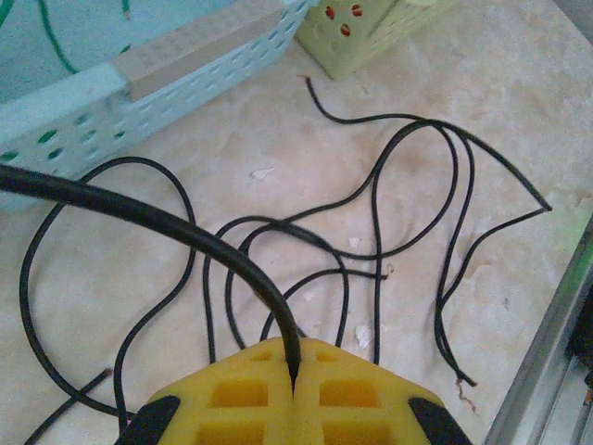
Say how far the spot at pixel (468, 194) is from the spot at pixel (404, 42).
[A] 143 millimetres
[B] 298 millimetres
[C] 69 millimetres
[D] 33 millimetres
A
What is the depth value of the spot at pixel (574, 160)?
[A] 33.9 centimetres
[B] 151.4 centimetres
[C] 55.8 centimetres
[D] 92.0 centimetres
A
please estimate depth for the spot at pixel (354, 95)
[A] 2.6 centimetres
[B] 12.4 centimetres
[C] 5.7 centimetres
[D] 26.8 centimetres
D
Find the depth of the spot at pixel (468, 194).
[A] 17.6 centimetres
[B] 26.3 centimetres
B
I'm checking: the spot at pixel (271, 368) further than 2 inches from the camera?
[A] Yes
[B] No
A
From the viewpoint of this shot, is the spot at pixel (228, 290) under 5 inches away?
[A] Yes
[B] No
B
